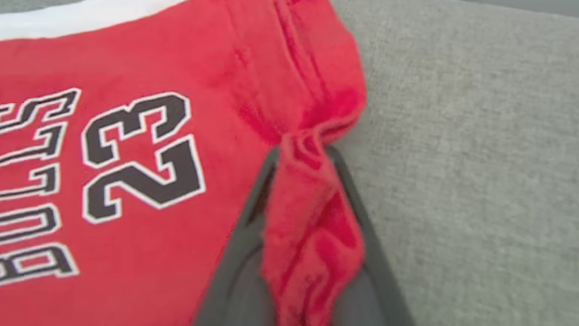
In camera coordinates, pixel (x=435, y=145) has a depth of 13.5 centimetres.
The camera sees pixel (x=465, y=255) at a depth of 12.0 centimetres.
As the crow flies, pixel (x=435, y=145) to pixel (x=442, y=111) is 1.2 centimetres.
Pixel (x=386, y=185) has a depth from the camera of 13.1 centimetres.
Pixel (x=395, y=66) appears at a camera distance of 14.2 centimetres.
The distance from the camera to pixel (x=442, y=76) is 13.9 centimetres.
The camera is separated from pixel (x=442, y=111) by 13.7 centimetres.
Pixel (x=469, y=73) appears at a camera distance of 13.8 centimetres.
